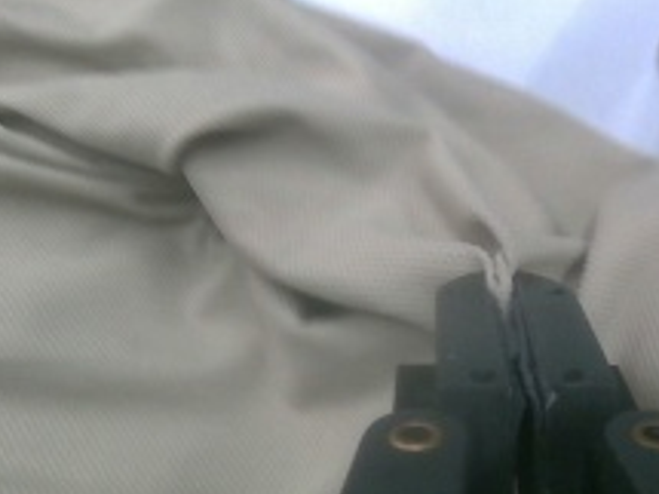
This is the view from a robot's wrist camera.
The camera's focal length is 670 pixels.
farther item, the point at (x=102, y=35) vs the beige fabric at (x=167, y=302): the point at (x=102, y=35)
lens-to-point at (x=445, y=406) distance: 7.4 centimetres
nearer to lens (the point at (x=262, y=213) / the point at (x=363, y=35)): the point at (x=262, y=213)
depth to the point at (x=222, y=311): 13.7 centimetres
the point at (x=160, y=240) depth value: 15.1 centimetres
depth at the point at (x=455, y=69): 18.0 centimetres
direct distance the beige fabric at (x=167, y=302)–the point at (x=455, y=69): 9.8 centimetres
